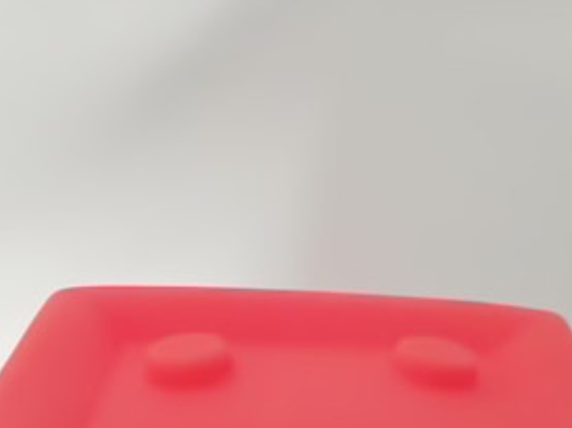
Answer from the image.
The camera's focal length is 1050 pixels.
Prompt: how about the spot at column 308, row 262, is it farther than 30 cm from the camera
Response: no

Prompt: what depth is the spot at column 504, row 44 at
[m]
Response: The camera is 0.161 m from the spot at column 504, row 44.

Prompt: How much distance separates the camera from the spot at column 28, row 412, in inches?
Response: About 3.2 in.

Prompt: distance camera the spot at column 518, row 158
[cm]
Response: The depth is 16.5 cm.

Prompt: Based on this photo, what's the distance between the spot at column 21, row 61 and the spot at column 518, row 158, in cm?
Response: It comes to 7.8 cm.

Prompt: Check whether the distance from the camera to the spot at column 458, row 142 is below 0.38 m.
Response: yes

